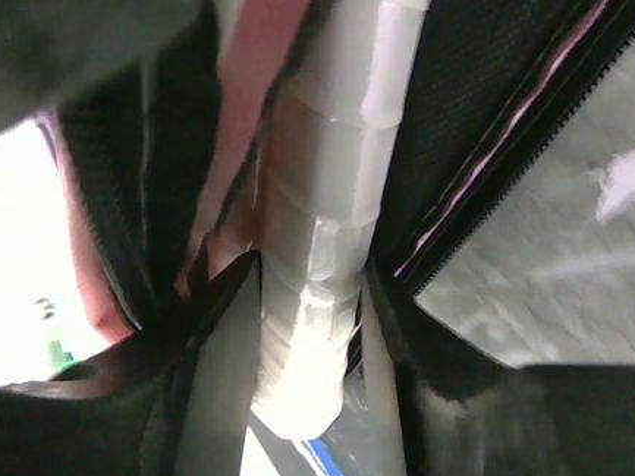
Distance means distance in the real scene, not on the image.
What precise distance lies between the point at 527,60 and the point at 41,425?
0.307ft

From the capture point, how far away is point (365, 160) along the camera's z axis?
110 millimetres

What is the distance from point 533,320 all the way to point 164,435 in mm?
86

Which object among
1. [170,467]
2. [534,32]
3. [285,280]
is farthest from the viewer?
[285,280]

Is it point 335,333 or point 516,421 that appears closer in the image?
point 516,421

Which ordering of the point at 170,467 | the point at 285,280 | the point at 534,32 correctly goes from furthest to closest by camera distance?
the point at 285,280
the point at 534,32
the point at 170,467

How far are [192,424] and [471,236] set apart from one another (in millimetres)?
75

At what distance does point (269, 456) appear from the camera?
11.12 inches

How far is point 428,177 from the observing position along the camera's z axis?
5.08 inches

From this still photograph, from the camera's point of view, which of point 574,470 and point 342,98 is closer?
point 574,470

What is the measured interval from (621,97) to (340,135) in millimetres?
48

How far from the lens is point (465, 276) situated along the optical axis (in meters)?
0.136

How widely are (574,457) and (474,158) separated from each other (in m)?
0.095

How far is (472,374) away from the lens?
75 millimetres

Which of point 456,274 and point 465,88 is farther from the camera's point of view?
point 456,274

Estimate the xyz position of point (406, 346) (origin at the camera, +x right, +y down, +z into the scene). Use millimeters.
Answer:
(13, 16, 88)

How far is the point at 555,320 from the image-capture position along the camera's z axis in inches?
4.75

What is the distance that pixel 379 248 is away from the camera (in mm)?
148

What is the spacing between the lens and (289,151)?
0.379 feet

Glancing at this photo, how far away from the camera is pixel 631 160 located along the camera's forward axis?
9.4 cm

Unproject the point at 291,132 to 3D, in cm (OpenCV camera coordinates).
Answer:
(-0.5, -2.1, 11.2)

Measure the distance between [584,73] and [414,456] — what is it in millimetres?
70

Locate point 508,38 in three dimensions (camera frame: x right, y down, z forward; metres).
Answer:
(0.035, -0.036, 0.101)
